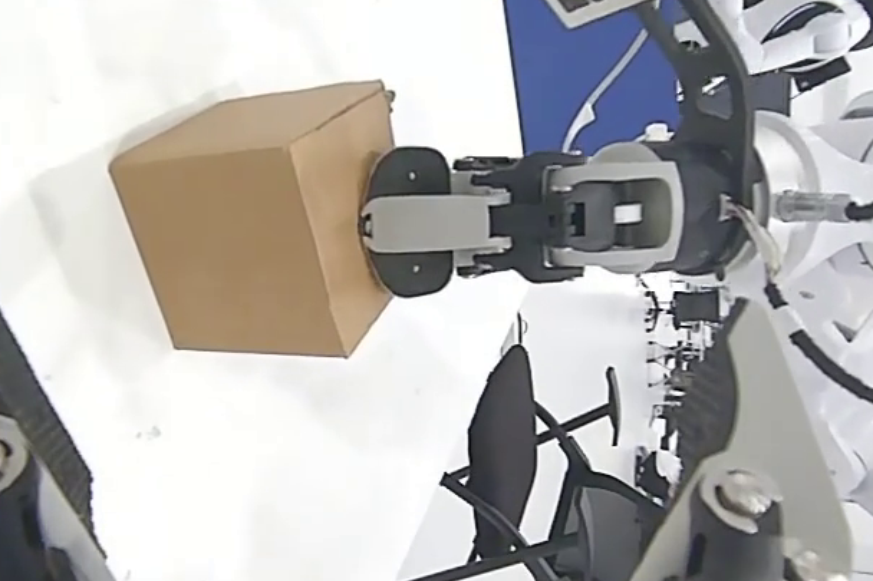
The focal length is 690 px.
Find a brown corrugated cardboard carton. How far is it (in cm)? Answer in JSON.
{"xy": [241, 204], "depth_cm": 23.9}
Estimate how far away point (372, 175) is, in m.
0.263
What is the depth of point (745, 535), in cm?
7.8
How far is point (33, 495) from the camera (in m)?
0.076
